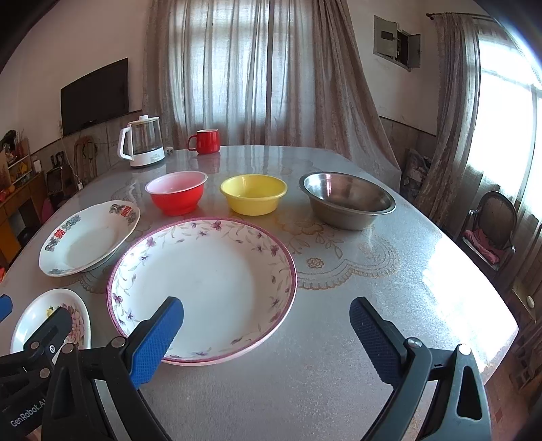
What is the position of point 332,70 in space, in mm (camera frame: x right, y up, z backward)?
(568, 1440, -1301)

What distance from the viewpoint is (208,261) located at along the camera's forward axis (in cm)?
24.6

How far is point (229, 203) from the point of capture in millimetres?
341

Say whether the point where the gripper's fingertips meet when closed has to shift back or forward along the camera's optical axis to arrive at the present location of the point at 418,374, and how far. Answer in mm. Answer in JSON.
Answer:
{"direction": "back", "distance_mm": 86}

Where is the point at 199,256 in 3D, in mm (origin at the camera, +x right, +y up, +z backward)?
(-85, -24, -252)

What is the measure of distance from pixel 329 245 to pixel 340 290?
83mm

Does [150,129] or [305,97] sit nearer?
[150,129]

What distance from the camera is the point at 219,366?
0.484ft

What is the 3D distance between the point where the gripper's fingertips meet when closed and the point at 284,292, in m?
0.073

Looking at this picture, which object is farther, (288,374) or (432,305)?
(432,305)

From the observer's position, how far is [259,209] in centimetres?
32.9

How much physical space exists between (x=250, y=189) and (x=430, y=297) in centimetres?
35.7

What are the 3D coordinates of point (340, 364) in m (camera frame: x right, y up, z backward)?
(0.066, -0.112, -0.151)

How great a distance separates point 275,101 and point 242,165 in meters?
1.382

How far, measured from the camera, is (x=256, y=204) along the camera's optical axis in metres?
0.319

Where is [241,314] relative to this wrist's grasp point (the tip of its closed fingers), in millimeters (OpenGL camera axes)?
(-25, -37, -59)

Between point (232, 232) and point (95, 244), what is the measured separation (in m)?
0.239

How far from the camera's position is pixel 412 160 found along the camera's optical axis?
195.7 centimetres

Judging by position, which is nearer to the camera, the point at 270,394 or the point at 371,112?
the point at 270,394

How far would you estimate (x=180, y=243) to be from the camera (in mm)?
266

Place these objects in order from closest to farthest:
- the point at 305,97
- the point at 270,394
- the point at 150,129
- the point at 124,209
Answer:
the point at 270,394
the point at 124,209
the point at 150,129
the point at 305,97

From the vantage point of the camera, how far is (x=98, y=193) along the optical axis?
1.424 feet

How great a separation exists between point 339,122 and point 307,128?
0.293 meters

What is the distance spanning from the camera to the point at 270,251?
0.249 meters

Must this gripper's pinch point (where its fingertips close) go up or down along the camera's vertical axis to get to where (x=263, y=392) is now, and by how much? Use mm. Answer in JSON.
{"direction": "down", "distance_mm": 86}

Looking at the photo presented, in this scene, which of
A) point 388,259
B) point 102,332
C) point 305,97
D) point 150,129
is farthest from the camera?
point 305,97

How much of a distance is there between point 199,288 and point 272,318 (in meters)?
0.087
